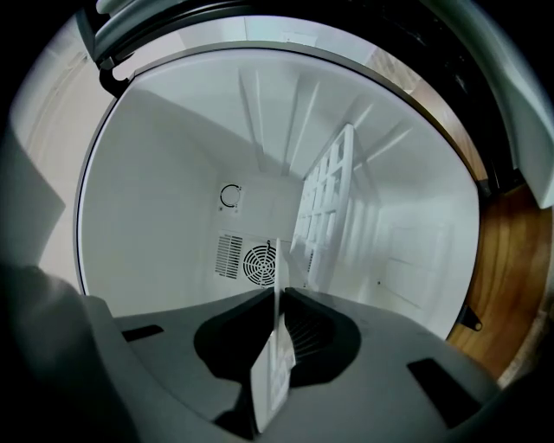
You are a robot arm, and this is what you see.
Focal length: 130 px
Question: Is point (288, 121) at less than 10 inches from the camera?
Answer: yes

Question: I want to know how far point (267, 226) is from the camera. A rough figure will do.
Answer: about 10 inches

Question: For the log: distance between point (228, 288) and point (260, 119)? A rough figure will do.
Answer: about 11 inches

Question: Point (228, 288) — depth? A rough figure will do.
Answer: about 10 inches

Question: For this image, determine the depth of point (173, 298). A rough figure will do.
Answer: about 6 inches

Question: In this image, is point (317, 145) over 10 inches away from the camera?
Answer: no

Question: Say the depth of point (260, 119). A rough figure will do.
Answer: about 5 inches

